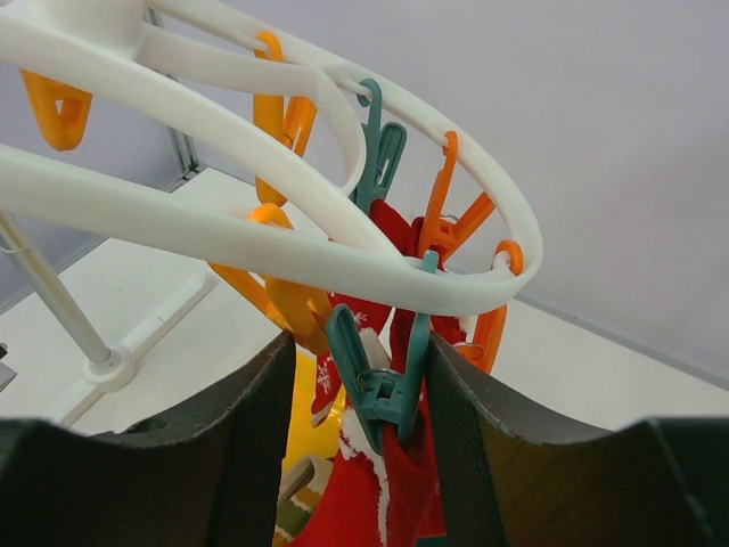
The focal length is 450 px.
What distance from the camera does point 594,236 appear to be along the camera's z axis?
0.599 metres

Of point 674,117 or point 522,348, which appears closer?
point 674,117

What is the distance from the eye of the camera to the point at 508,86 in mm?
531

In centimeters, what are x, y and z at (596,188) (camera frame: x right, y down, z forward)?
(29.5, -10.8, 55.6)

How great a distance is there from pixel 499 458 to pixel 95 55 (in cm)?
12.0

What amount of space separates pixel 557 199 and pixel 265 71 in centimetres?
53.1

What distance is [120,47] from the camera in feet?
0.371

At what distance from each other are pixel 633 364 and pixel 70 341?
0.801 metres

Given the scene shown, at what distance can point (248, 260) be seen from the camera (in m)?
0.094

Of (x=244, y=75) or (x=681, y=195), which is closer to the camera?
(x=244, y=75)

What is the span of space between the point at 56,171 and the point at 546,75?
0.544m

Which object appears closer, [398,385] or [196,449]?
[196,449]

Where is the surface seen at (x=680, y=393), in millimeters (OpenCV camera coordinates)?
(443, 166, 613)

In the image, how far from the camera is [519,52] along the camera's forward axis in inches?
19.79

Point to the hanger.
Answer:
(227, 219)

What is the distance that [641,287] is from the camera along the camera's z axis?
0.612 meters

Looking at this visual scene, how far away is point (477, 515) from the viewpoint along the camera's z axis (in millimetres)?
76

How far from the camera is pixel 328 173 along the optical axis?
763mm

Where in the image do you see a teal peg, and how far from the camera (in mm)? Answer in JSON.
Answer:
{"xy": [382, 393], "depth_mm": 139}
